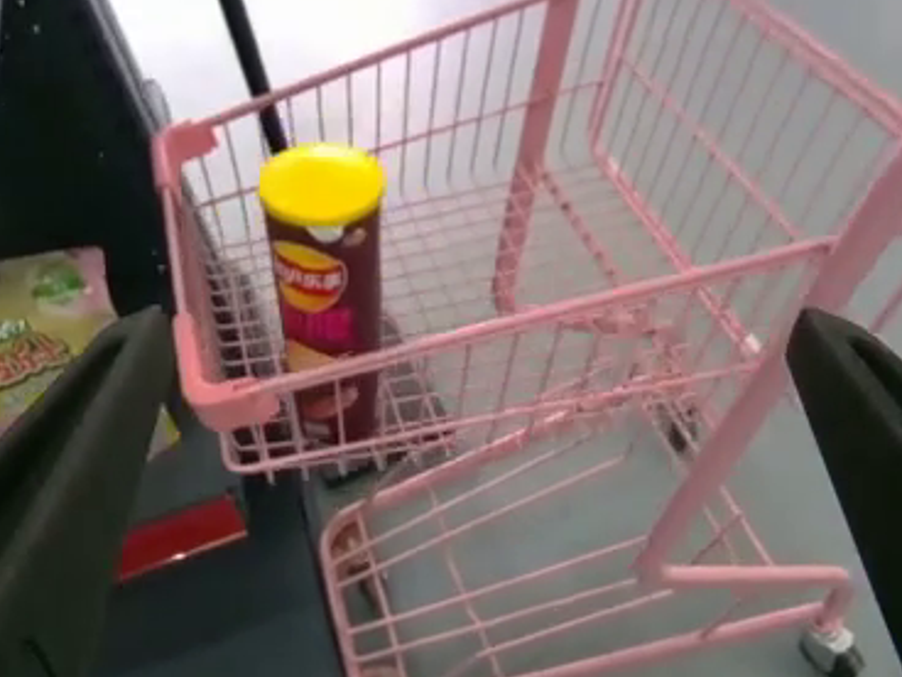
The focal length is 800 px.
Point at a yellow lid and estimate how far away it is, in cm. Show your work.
Location: (322, 180)
Endpoints: (261, 185), (383, 185)
Apparent span = 383 - 261 = 122 px
Real span: about 6.7 cm
Distance from the camera = focal length * real span / apparent span = 800 * 6.7 / 122 = 43.9 cm
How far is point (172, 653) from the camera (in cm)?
100.8
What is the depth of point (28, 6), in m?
0.628
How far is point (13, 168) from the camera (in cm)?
72.1
